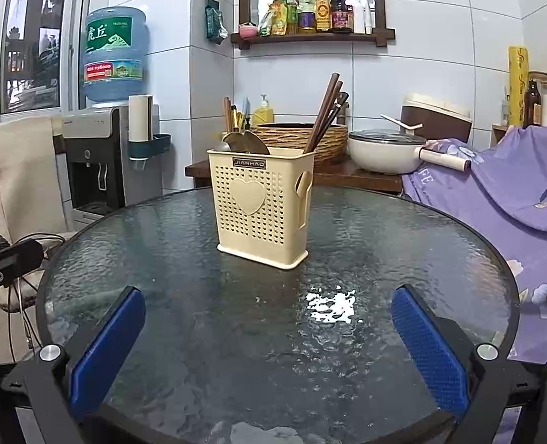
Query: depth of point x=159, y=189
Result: 126.4 cm from the camera.
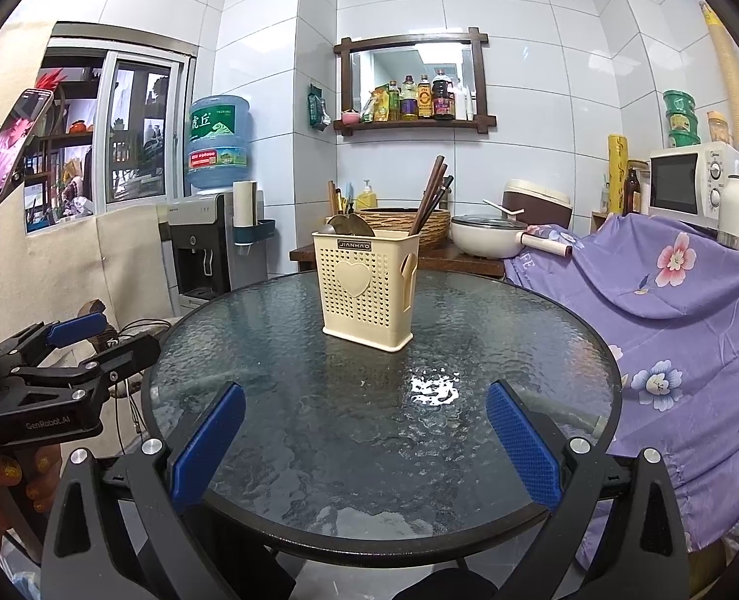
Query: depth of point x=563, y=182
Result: 111.0 cm from the camera.
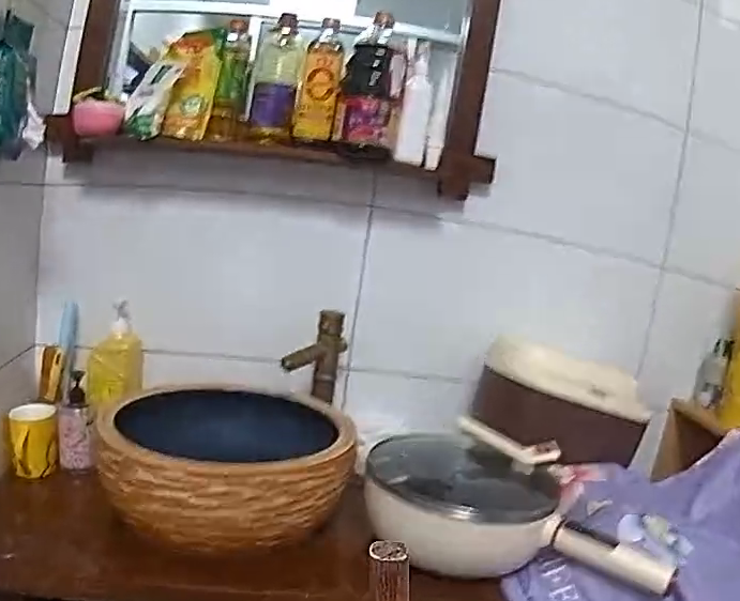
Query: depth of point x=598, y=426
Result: 101.1 cm from the camera.
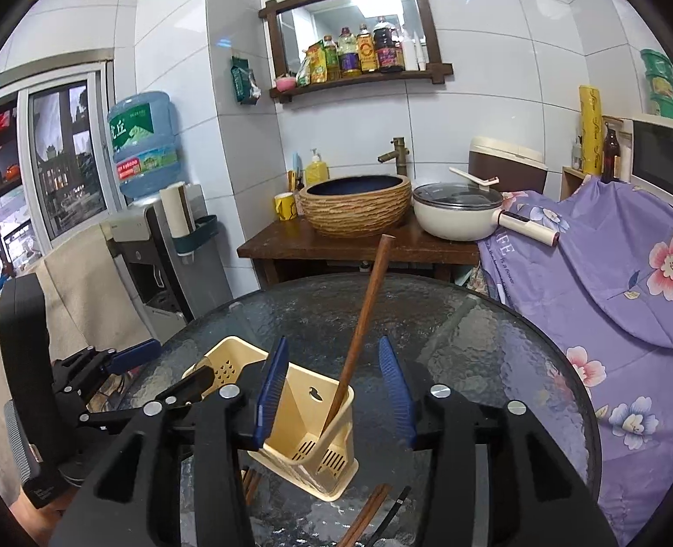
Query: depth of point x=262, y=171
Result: 102.4 cm from the camera.
